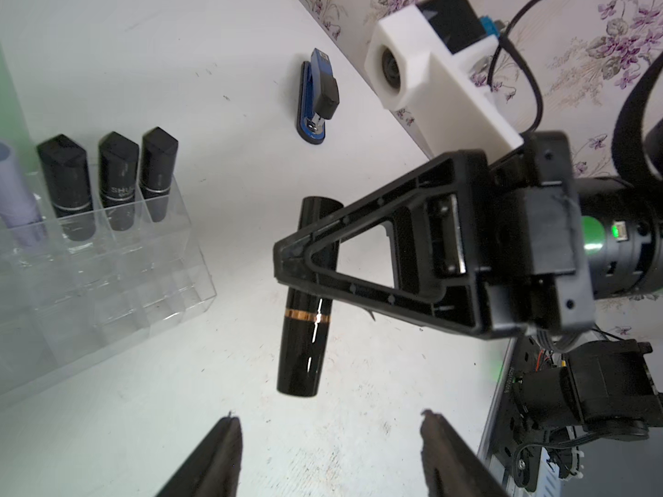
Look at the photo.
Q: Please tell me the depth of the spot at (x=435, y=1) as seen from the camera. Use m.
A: About 0.13 m
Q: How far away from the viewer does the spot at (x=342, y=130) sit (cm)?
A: About 47 cm
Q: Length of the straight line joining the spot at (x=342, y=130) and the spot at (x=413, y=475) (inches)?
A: About 16 in
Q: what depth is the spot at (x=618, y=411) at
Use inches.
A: About 12 in
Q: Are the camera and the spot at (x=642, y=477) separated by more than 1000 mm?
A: No
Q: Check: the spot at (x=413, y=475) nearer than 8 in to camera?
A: No
